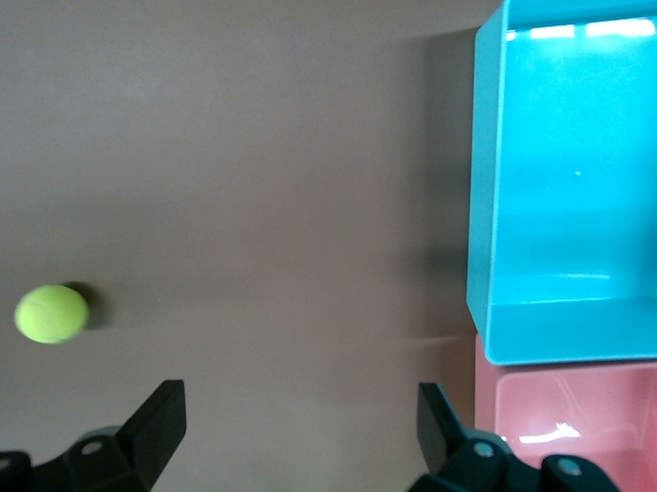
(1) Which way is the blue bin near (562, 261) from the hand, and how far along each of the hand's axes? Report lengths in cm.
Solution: Right: 27.4 centimetres, up: 1.1 centimetres, forward: 28.2 centimetres.
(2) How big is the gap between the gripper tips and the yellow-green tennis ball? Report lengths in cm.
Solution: 40.1 centimetres.
